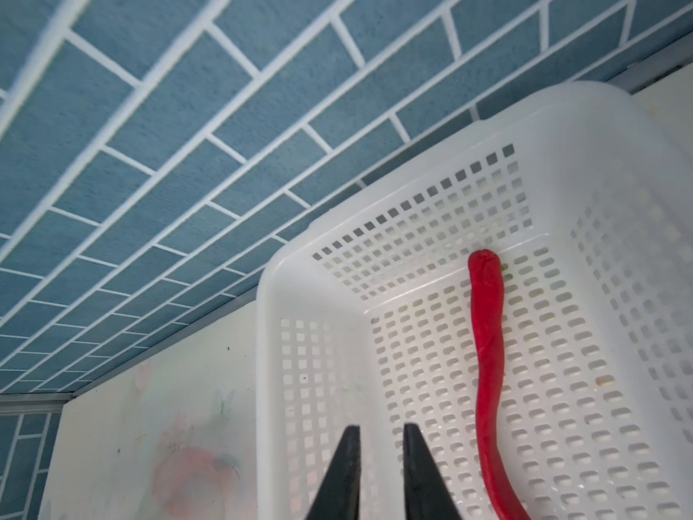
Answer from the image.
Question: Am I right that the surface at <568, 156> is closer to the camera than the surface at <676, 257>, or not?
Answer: Nope

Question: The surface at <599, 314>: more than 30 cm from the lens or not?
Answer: Nope

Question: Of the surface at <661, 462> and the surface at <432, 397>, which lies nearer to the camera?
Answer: The surface at <661, 462>

